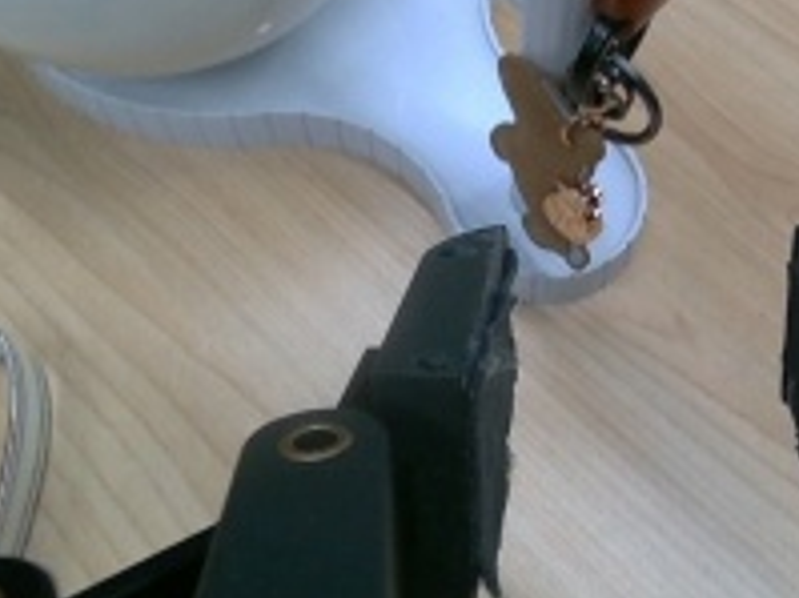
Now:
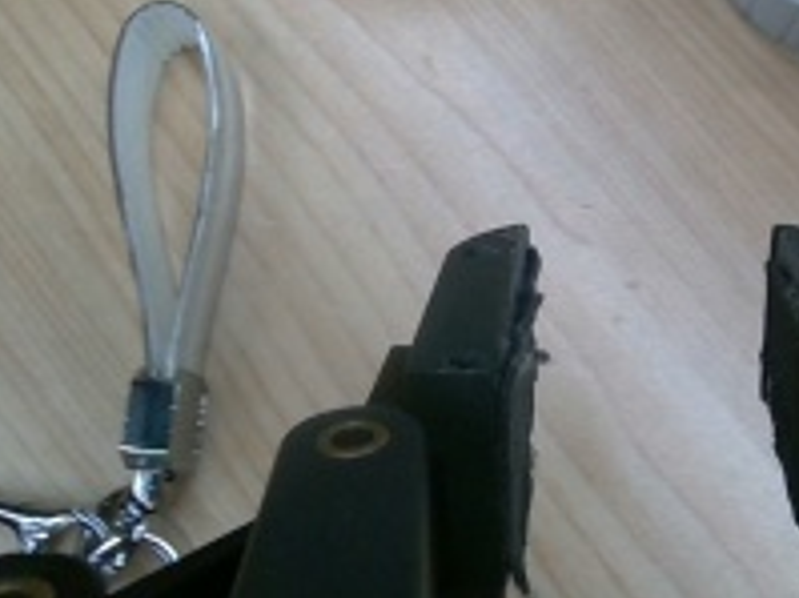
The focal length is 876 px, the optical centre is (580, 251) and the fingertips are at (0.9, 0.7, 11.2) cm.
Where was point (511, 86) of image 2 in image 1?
[276, 356]
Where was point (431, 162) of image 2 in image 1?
[208, 428]
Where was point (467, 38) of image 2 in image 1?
[240, 321]
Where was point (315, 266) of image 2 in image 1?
[107, 531]
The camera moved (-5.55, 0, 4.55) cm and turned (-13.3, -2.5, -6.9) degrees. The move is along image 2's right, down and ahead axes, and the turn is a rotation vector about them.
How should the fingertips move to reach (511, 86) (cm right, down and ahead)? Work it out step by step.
In image 1: (276, 356)
Lens distortion: small
Without the rotation = (276, 356) rotated by (13.3, 2.5, 6.9) degrees = (319, 117)
Disparity in x = 319 - 511 = -192 px
Pixels from centre = 319 - 580 = -261 px
Depth = (focal length × move right - pixels from centre × move ahead) / disparity = (876 × (-5.55) - (-261) × 4.55) / (-192) = (-4861.8 - (-1187.55)) / (-192) = -3674.25 / (-192) = 19.1 cm
Right of the camera = (x - centre x) × depth / focal length = (511 - 580) × 19.1 / 876 = -1.5 cm
Down from the camera = (y - centre y) × depth / focal length = (86 - 251) × 19.1 / 876 = -3.6 cm
Offset = (right, down, depth) - fingertips = (-1.5, -3.6, 19.1) - (0.9, 0.7, 11.2) = (-2.4, -4.3, 7.9) cm
Would the fingertips close on that exact spot? no
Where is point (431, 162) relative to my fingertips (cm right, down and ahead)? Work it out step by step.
In image 1: (208, 428)
Lens distortion: small
Without the rotation = (208, 428) rotated by (13.3, 2.5, 6.9) degrees = (251, 179)
Disparity in x = 251 - 431 = -180 px
Pixels from centre = 251 - 580 = -329 px
Depth = (focal length × move right - pixels from centre × move ahead) / disparity = (876 × (-5.55) - (-329) × 4.55) / (-180) = (-4861.8 - (-1496.95)) / (-180) = -3364.85 / (-180) = 18.7 cm
Right of the camera = (x - centre x) × depth / focal length = (431 - 580) × 18.7 / 876 = -3.2 cm
Down from the camera = (y - centre y) × depth / focal length = (162 - 251) × 18.7 / 876 = -1.9 cm
Offset = (right, down, depth) - fingertips = (-3.2, -1.9, 18.7) - (0.9, 0.7, 11.2) = (-4.1, -2.6, 7.5) cm
Would the fingertips close on that exact spot? no
